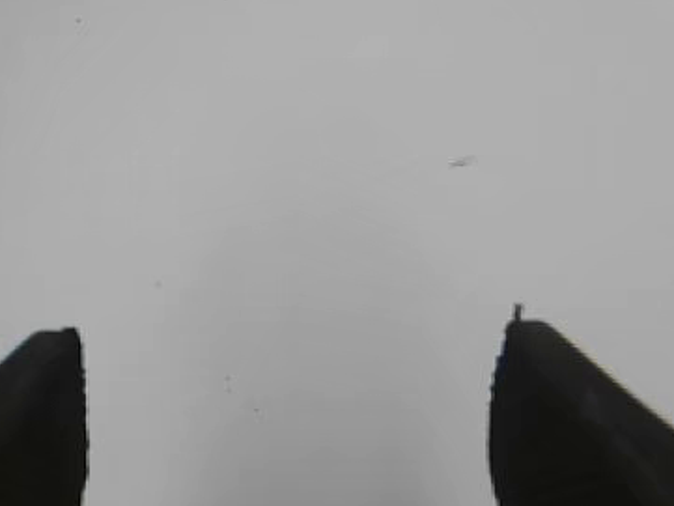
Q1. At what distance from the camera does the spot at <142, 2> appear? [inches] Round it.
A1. 16 in

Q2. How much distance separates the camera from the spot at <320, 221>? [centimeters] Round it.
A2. 36 cm

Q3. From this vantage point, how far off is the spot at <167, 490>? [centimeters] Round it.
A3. 30 cm

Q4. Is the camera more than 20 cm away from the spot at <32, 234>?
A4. yes

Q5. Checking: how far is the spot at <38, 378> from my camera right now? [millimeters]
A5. 100 mm

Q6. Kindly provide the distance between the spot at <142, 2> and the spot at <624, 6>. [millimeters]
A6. 228 mm

